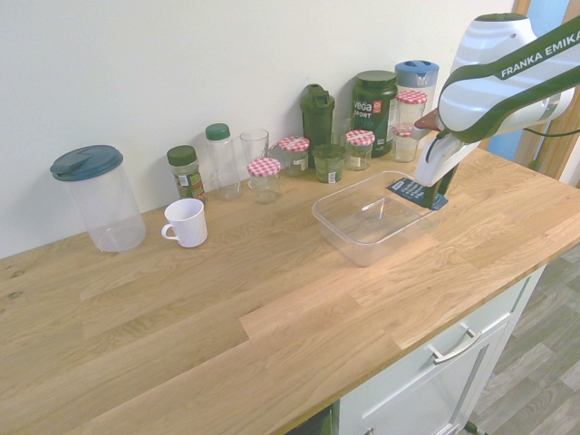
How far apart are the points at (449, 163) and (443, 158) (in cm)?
4.4
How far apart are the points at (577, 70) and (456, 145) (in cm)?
26.1
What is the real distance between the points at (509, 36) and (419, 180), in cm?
23.9
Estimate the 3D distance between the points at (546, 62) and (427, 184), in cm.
27.1
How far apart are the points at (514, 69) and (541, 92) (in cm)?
3.9
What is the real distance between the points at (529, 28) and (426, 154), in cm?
20.9
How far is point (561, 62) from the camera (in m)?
0.352
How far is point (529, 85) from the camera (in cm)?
38.3
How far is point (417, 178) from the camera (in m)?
0.622
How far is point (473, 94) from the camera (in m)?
0.435
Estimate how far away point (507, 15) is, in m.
0.493
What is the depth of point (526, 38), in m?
0.474
